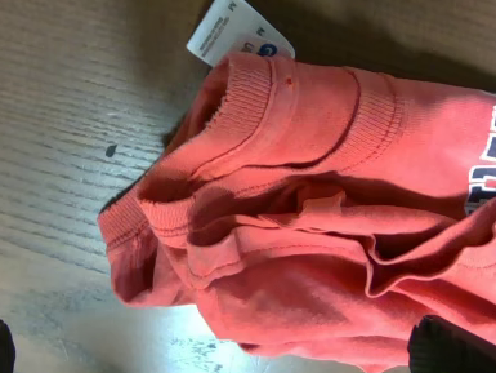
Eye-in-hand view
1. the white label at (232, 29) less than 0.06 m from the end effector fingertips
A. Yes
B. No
B.
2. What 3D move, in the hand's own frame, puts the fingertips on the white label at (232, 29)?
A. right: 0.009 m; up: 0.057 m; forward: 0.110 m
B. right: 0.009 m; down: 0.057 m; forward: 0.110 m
A.
